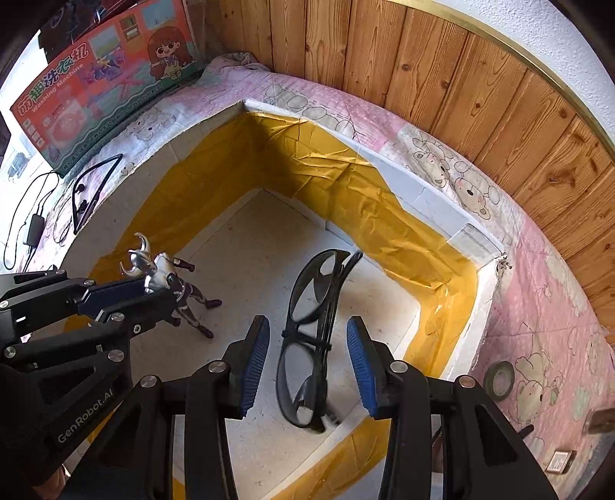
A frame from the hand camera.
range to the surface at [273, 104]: 334 millimetres
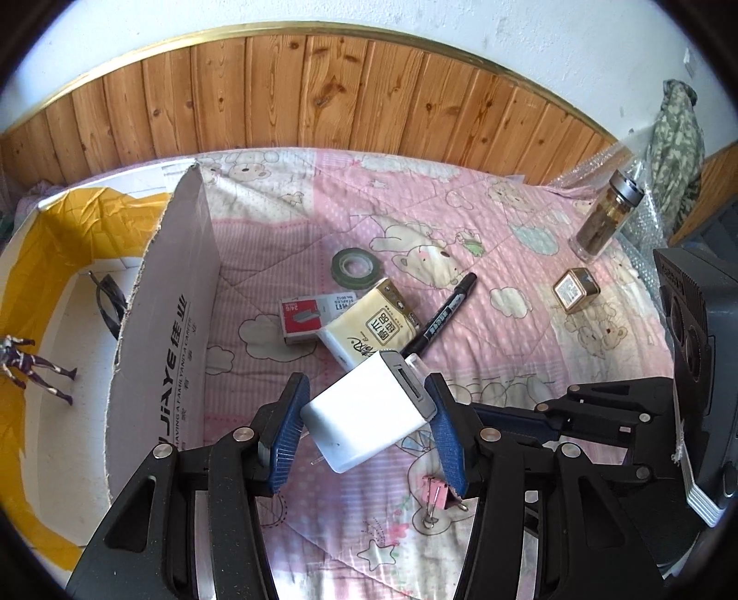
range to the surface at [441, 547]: 150 millimetres
